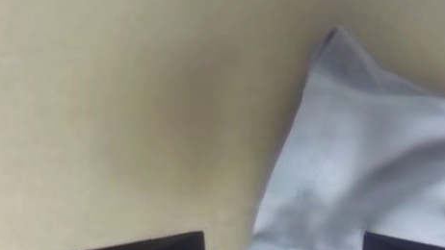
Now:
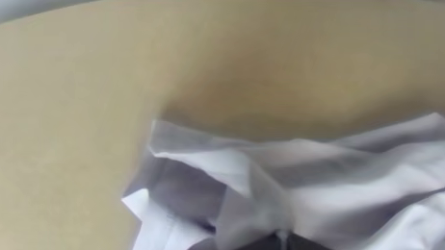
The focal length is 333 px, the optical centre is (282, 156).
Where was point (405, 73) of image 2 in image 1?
out of view
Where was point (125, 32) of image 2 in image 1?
out of view
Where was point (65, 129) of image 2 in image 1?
[209, 4]
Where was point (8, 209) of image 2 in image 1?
[102, 82]
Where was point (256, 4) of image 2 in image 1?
out of view
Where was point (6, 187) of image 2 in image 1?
[105, 51]
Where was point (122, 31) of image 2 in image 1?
out of view
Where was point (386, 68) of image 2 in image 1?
out of view
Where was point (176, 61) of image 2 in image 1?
out of view
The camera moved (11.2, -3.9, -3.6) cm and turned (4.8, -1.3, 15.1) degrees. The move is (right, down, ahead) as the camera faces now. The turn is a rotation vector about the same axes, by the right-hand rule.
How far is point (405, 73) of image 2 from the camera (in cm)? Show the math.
In image 1: out of view, so can't triangulate
Depth: about 37.9 cm
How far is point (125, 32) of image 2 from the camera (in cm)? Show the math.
In image 1: out of view, so can't triangulate
Depth: about 27.9 cm
